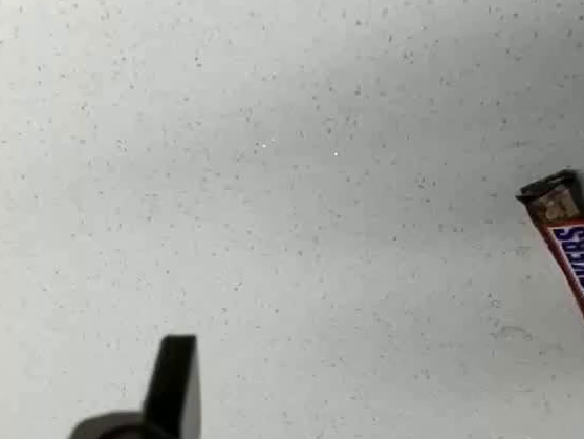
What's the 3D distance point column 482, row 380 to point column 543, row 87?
Approximately 0.208 m.
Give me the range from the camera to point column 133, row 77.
Approximately 0.501 m.
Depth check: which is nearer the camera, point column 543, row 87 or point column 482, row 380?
Point column 543, row 87.
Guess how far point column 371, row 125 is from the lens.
Approximately 0.485 m.
